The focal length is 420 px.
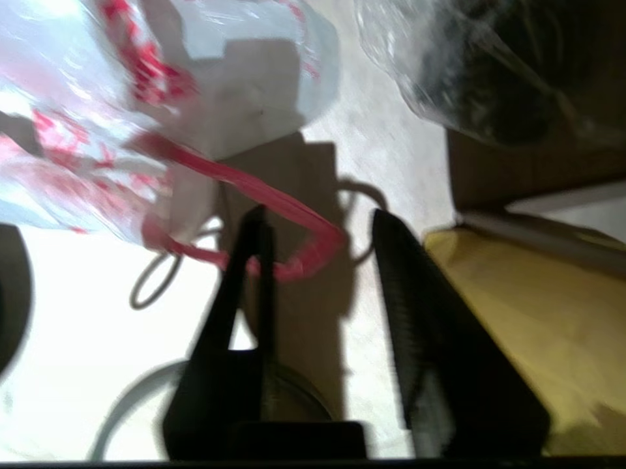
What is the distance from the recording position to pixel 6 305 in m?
0.35

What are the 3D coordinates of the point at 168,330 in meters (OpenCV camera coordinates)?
(-0.136, 0.090, 0.383)

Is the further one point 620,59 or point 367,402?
point 367,402

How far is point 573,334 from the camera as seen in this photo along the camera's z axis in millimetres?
248

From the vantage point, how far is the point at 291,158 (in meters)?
0.37

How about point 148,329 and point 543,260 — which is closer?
point 543,260

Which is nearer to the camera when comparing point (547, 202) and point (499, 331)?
point (499, 331)

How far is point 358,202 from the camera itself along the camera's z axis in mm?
399

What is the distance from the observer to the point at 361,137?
38.4 centimetres

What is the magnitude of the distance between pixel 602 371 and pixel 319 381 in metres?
0.26

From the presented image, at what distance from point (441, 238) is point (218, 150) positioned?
0.22 metres

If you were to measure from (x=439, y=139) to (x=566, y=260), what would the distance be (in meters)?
0.17

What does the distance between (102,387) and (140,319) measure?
3.04 inches

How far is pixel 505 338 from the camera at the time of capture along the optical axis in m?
0.31

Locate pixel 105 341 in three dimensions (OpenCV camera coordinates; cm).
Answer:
(-19.1, 9.8, 37.3)

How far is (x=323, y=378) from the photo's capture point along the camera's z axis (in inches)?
16.95

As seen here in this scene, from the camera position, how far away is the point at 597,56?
343 millimetres

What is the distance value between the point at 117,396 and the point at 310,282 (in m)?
0.21

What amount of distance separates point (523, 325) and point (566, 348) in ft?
0.11

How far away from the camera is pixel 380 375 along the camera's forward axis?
0.45 m

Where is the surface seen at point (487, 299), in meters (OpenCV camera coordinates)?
(0.128, 0.048, 0.316)
